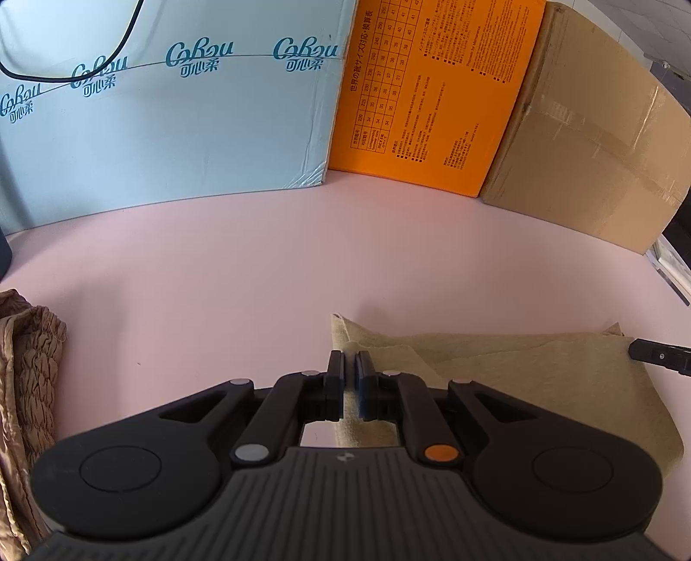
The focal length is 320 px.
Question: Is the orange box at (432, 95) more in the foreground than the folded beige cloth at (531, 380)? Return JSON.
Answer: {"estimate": false}

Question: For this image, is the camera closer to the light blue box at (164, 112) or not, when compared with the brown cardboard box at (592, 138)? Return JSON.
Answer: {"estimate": true}

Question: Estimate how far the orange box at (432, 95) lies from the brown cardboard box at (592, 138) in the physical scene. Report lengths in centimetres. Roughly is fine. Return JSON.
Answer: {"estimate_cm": 21}

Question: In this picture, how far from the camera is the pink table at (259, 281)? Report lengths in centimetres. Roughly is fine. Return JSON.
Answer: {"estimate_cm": 24}

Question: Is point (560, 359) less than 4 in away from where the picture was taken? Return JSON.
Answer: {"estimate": false}

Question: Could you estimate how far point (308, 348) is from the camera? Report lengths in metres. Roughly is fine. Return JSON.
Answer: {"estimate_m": 0.20}

